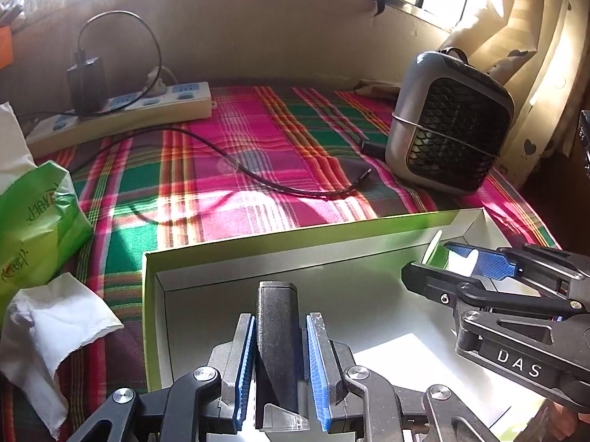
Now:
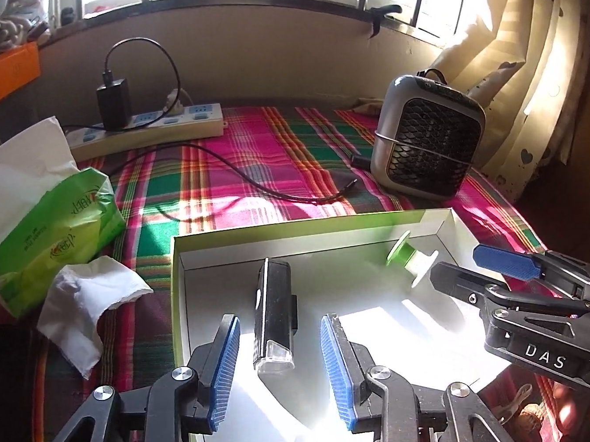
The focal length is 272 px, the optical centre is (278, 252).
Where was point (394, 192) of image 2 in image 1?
[412, 185]
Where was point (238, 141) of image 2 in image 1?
[228, 123]
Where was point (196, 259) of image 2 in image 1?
[178, 279]
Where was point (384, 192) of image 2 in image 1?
[402, 184]
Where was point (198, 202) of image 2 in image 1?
[181, 199]
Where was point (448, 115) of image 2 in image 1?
[477, 100]
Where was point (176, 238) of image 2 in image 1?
[149, 255]
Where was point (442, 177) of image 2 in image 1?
[465, 170]
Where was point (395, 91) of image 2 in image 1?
[419, 69]
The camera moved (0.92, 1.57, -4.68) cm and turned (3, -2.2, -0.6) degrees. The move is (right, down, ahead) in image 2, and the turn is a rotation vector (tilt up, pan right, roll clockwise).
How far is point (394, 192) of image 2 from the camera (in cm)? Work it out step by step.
Same point in image 1: (412, 185)
Lens distortion: too large to triangulate
Depth ≈ 27.9 cm
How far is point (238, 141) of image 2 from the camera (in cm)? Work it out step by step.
Same point in image 1: (228, 123)
Lens distortion: too large to triangulate
Depth ≈ 33.0 cm
